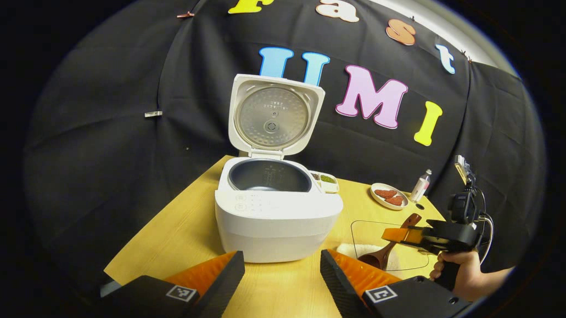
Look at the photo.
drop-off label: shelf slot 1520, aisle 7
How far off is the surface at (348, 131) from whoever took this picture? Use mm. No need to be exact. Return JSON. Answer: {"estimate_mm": 817}
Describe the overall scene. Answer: A white rice cooker with its lid up sits on a light wooden table, in front of a black curtain with colorful letters on it. To the right there's a plate of reddish-brown food, a small bottle and a hand holding a gripper device. Two gripper fingers with orange parts and square markers show at the bottom edge.
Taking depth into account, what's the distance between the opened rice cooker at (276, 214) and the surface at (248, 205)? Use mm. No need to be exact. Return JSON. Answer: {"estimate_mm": 46}
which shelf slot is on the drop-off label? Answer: Slot 1520.
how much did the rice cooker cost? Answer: Can't tell from the photo.
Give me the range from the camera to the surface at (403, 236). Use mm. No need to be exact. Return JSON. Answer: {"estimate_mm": 248}
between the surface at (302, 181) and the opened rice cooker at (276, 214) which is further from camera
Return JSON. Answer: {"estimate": "surface at (302, 181)"}
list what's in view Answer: An open rice cooker, a wooden table, a plate of food, a small bottle, a hand-held gripper, colorful letters and a black curtain.
